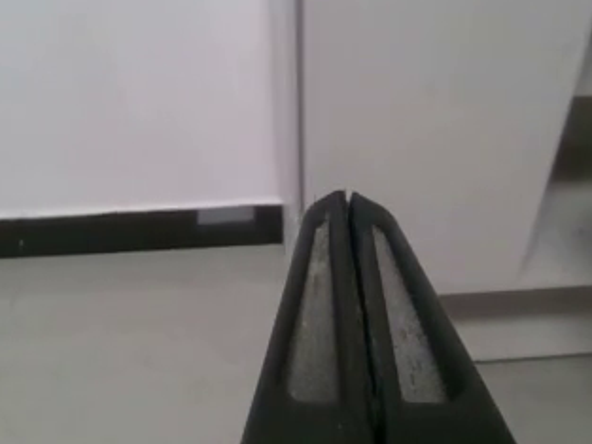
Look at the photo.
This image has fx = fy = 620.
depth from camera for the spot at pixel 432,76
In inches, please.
Depth: 18.1 inches.
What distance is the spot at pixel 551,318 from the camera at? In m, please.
I'd say 0.702 metres.
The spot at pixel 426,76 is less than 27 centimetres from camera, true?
no
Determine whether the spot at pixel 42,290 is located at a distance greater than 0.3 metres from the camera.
yes
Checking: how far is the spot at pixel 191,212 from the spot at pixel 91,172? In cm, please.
About 13.0 centimetres, straight-line.
